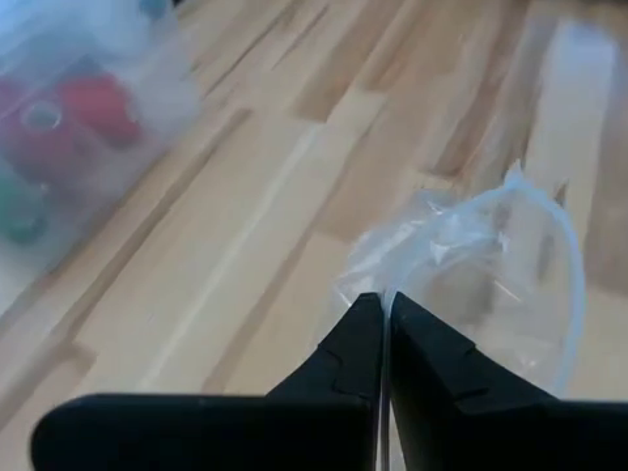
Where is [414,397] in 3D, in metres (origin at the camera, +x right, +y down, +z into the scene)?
(0.017, 0.027, 0.071)

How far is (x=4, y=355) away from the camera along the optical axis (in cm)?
28.4

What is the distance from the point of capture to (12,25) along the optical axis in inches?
8.84

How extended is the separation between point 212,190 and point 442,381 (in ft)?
1.030

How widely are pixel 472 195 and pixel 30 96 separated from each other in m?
0.303

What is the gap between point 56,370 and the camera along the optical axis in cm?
27.4

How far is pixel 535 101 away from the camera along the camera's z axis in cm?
37.6

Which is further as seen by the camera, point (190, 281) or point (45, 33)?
point (190, 281)

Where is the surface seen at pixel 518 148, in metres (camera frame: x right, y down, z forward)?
(0.170, -0.072, 0.343)

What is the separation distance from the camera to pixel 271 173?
357 millimetres

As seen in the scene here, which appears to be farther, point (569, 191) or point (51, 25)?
point (569, 191)

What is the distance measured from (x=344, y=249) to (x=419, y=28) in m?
0.301

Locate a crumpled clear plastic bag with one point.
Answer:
(483, 262)

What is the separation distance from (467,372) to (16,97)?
290mm

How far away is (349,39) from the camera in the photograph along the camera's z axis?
462 millimetres

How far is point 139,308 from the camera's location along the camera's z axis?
0.295 m

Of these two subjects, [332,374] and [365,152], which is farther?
[365,152]

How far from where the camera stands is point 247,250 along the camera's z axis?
31.3cm
